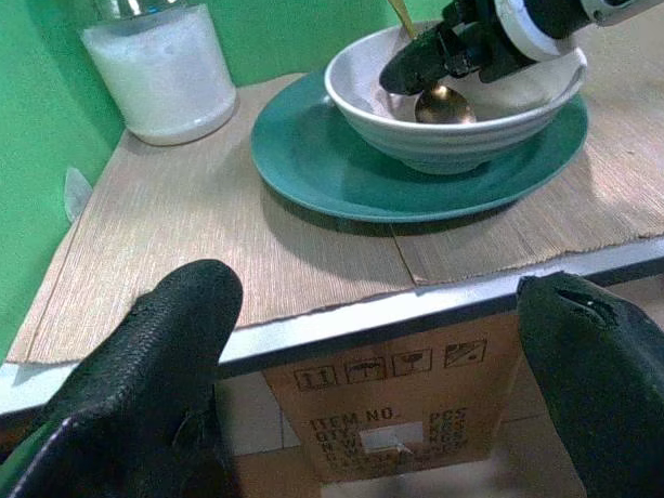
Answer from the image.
(1) Quick one: depth of the surface at <219, 86> in metres?
Solution: 0.410 m
(2) Quick one: depth of the surface at <517, 170> in metres?
Solution: 0.282 m
(3) Quick one: depth of the surface at <296, 306> in metres?
Solution: 0.252 m
(4) Quick one: depth of the surface at <376, 293> in metres?
Solution: 0.248 m
(5) Quick one: depth of the surface at <204, 310> in metres?
Solution: 0.082 m
(6) Quick one: depth of the surface at <442, 480> in metres?
Solution: 0.756 m
(7) Depth estimate for the surface at <492, 26>, please. (in metres)
Solution: 0.226 m
